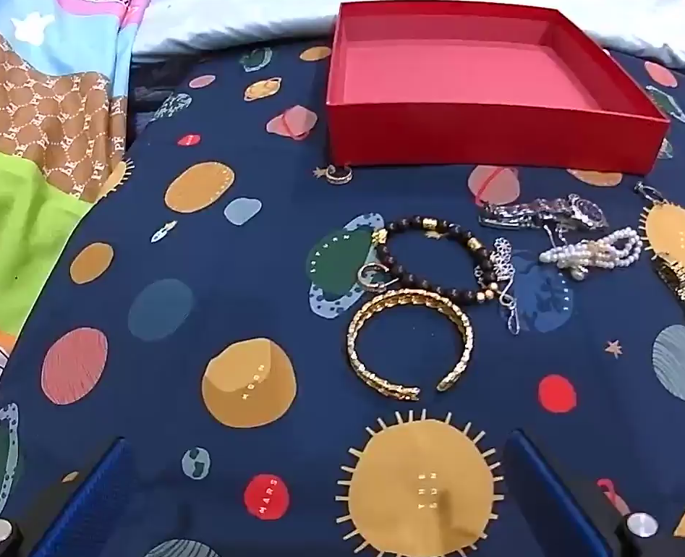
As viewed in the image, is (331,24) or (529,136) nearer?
(529,136)

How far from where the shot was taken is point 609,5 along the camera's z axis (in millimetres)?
478

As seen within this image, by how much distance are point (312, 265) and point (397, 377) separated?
3.22 inches

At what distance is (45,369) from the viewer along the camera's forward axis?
21.4 centimetres

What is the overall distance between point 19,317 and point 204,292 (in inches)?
7.65

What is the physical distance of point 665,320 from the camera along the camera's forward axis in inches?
8.04

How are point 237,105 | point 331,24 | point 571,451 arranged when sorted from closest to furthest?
1. point 571,451
2. point 237,105
3. point 331,24

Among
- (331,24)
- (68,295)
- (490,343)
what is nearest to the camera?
(490,343)

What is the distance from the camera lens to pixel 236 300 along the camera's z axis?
23.6 cm

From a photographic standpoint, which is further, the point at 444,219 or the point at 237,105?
the point at 237,105

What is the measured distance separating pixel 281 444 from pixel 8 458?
0.522ft

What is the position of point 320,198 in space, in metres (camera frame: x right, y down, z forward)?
(-0.014, -0.051, 0.282)

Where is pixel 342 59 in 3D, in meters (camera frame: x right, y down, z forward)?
(0.002, -0.201, 0.375)

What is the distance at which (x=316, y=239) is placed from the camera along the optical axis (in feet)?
0.848

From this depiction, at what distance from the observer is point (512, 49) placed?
41.2 centimetres

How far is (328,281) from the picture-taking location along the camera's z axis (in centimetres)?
23.9

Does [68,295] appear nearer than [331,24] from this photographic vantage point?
Yes

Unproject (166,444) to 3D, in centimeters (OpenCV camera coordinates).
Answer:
(-8.1, 7.7, 18.5)

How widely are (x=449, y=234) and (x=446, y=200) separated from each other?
31 mm

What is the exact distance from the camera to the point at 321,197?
282mm

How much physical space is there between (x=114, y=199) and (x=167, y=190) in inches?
1.85

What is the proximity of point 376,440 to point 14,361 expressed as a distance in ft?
0.734

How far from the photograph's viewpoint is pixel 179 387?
20.4cm
